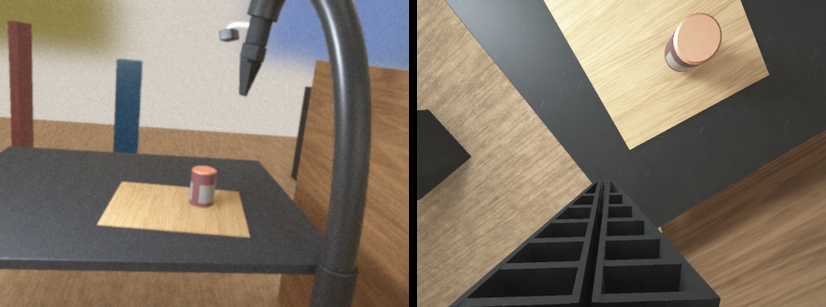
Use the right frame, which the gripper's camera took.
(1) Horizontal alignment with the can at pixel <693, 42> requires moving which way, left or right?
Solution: right
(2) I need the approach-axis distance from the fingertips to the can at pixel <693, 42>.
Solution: 250 millimeters
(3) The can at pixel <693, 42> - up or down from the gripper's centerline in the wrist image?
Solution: up
